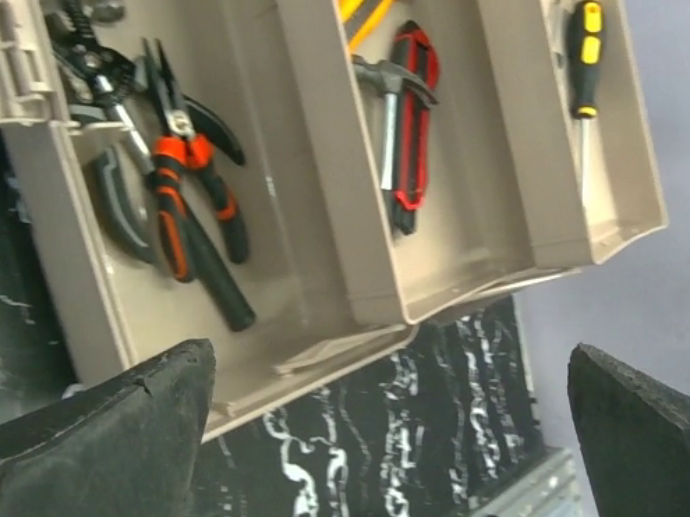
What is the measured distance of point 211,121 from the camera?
0.452 m

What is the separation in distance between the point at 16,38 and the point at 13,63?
0.036ft

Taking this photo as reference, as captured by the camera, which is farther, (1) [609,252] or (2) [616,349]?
(2) [616,349]

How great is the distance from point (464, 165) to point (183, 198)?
20.9 cm

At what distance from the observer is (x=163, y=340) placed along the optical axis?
0.422m

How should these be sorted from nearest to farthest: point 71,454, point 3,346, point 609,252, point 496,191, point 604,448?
point 71,454, point 604,448, point 3,346, point 609,252, point 496,191

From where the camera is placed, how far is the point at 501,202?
44.5 cm

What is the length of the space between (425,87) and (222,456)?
29.6 cm

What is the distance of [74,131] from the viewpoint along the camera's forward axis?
1.226 feet

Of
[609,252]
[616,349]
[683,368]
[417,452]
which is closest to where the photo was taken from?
[609,252]

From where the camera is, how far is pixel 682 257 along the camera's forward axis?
65.5 centimetres

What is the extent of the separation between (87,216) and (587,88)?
388 millimetres

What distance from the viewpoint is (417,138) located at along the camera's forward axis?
1.370 feet

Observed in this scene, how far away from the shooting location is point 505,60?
40.7 centimetres

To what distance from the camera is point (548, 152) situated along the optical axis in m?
0.401

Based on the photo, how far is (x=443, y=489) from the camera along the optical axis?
602 mm

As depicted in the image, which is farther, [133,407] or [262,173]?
[262,173]

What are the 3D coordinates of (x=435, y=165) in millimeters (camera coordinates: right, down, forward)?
(68, -69, 448)

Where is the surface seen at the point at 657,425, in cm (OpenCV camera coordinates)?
(5.1, 2.7, 9.3)

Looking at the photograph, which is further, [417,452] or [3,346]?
[417,452]

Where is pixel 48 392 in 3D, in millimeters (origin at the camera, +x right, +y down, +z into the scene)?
(-174, 79, 367)

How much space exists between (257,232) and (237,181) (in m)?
0.042

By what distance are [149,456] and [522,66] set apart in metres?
0.365
